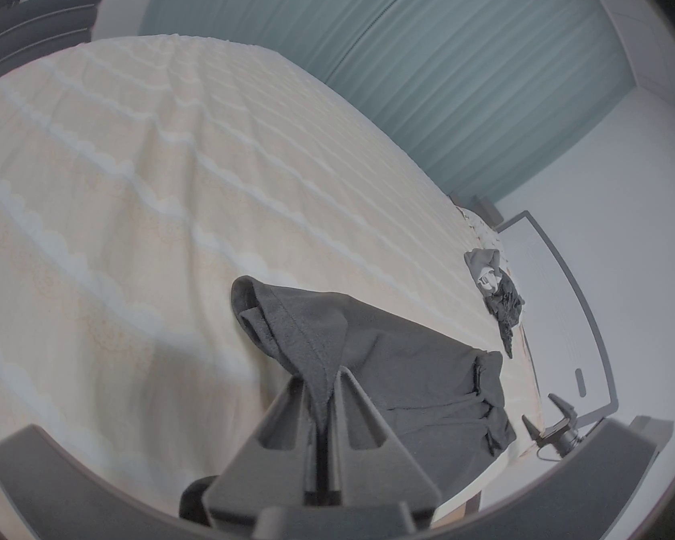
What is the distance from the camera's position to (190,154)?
0.477 feet

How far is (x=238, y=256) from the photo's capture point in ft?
0.48

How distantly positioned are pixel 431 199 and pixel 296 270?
844 mm

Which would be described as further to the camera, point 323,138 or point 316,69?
point 316,69

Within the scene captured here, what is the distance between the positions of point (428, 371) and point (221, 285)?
0.24 m

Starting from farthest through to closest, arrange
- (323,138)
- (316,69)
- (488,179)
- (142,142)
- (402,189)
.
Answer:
1. (488,179)
2. (316,69)
3. (402,189)
4. (323,138)
5. (142,142)

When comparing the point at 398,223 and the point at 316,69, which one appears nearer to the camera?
the point at 398,223

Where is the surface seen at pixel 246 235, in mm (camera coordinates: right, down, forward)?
(-75, -29, 161)

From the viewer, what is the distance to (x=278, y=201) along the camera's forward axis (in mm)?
204

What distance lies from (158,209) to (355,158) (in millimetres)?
427

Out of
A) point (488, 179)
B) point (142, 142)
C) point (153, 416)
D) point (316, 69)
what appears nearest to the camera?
point (153, 416)

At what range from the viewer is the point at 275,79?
0.42m

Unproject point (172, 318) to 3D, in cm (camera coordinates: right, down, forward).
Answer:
(-9.4, 2.9, 9.7)

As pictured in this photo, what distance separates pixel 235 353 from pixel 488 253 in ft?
2.72

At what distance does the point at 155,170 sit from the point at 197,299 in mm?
112

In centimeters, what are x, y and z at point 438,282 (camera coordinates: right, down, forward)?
(20.0, 2.6, 39.4)

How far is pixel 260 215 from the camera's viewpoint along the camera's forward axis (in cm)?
18.0

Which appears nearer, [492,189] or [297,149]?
[297,149]

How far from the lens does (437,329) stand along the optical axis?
30.5 cm

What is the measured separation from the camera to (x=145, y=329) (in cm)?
8.2

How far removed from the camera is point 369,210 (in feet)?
1.11

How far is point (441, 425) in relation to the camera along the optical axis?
199mm

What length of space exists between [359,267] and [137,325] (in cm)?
21.4
